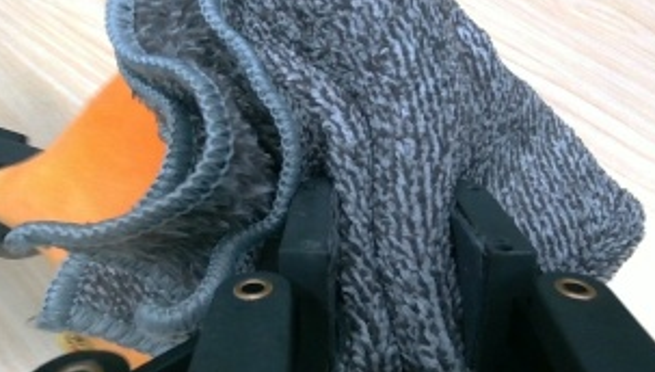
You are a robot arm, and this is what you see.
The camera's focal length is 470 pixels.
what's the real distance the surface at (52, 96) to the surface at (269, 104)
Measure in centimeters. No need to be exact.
22 cm
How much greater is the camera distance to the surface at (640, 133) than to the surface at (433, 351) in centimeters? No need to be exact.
16 cm
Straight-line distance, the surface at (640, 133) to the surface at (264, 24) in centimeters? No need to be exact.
22 cm
